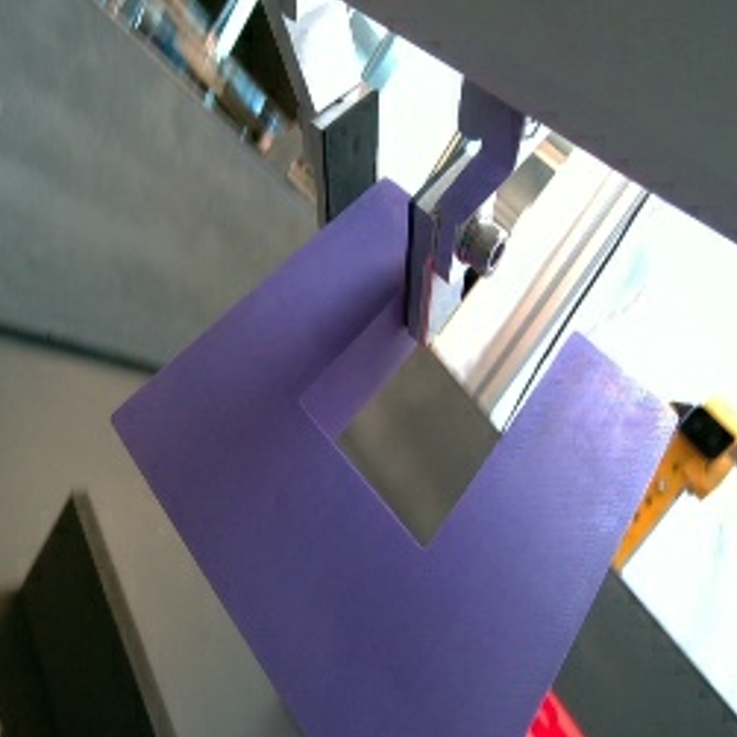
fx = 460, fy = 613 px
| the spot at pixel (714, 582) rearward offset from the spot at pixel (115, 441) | 27.4 centimeters |
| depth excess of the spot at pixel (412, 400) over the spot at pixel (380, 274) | 39.4 centimeters |
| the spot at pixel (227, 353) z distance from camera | 17.3 centimeters |
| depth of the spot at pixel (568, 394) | 16.6 centimeters |
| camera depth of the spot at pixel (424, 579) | 13.7 centimeters |
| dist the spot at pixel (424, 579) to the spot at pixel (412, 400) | 45.1 centimeters |
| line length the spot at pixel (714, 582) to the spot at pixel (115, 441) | 67.4 centimeters |
